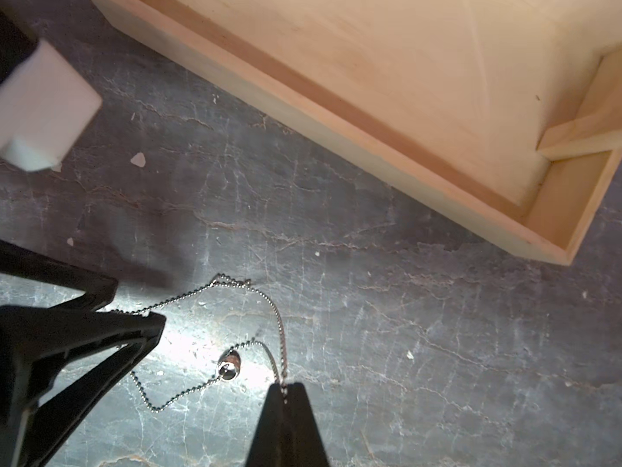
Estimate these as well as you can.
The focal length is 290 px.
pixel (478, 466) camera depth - 230 mm
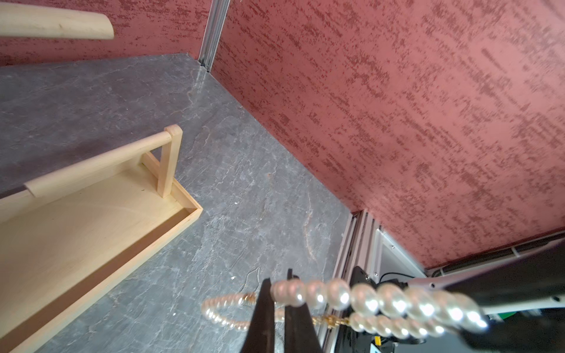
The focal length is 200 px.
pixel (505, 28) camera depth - 368 mm
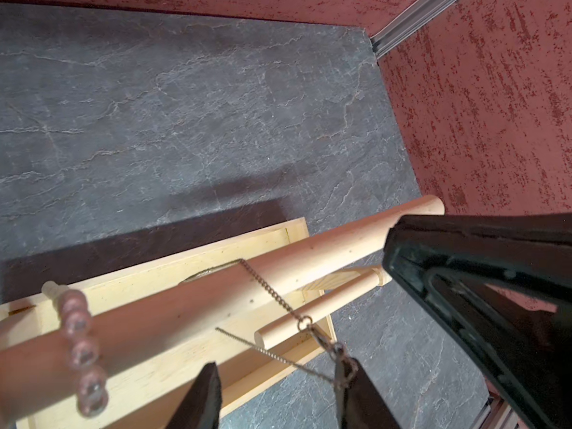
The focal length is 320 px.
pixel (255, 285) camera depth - 125 mm
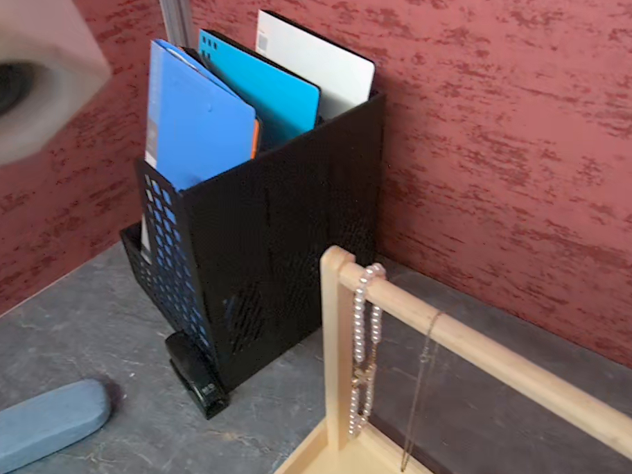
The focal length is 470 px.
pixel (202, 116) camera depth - 468 mm
